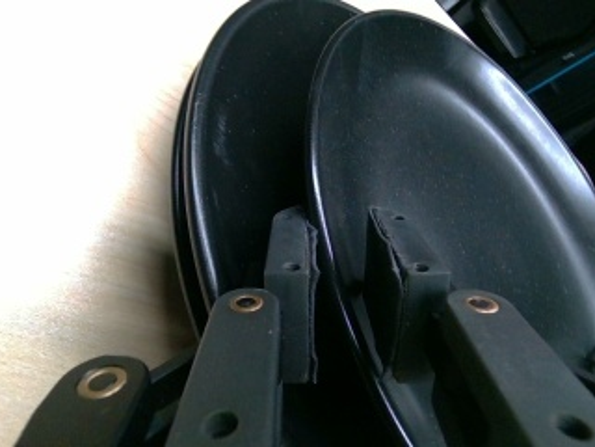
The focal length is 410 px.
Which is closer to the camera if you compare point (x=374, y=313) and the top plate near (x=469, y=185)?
point (x=374, y=313)

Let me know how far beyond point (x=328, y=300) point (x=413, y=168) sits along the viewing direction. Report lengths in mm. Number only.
90

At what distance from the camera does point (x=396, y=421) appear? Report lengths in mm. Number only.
87

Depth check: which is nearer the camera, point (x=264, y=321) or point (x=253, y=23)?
point (x=264, y=321)

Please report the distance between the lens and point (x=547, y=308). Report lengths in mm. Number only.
193

